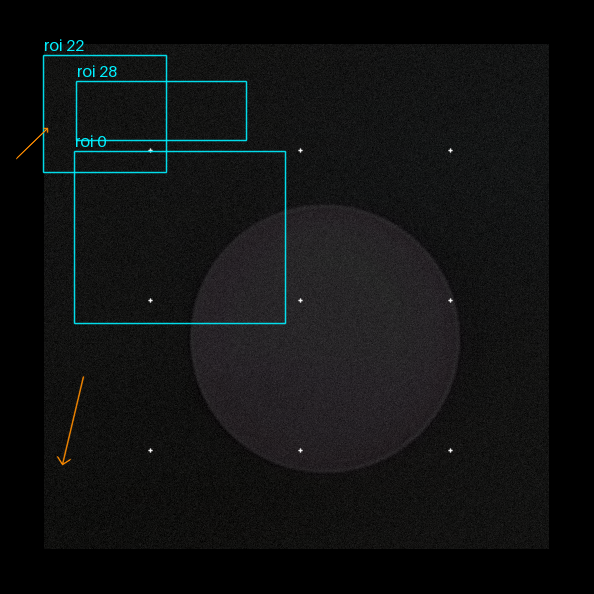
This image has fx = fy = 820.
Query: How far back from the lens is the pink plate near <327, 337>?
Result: 619mm
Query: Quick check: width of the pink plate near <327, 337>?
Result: 198mm
